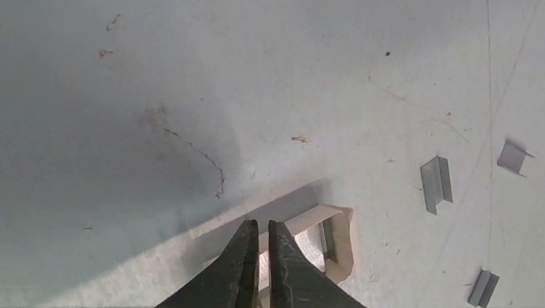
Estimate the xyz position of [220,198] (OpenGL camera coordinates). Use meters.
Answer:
(-0.018, -0.016, -0.156)

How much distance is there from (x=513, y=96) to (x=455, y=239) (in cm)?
8.4

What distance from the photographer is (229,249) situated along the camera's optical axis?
0.370ft

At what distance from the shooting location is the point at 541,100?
0.858 feet

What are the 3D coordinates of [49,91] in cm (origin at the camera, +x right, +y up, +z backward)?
(-6.0, 1.7, -12.0)

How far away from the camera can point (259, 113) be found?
15.8 cm

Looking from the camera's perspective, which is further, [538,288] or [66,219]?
[538,288]

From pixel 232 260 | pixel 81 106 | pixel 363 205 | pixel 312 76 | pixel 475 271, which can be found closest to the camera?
pixel 232 260

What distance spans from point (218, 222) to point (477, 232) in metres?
0.17

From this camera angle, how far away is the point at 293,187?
0.569ft

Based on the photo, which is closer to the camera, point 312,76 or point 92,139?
point 92,139

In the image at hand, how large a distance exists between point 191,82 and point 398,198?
0.384 ft

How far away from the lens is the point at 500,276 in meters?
0.28

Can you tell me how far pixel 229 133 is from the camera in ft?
0.50

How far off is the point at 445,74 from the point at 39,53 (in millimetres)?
168

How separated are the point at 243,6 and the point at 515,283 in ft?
0.88

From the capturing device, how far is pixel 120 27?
0.414 ft

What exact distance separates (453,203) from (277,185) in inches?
4.58

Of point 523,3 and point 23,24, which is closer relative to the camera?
point 23,24

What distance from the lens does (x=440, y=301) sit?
25.1 centimetres

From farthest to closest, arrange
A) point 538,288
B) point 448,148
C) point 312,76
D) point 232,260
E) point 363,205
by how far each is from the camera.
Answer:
point 538,288 > point 448,148 > point 363,205 > point 312,76 > point 232,260

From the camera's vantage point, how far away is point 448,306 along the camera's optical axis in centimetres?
25.7

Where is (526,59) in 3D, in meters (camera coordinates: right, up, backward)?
(0.137, 0.050, -0.244)
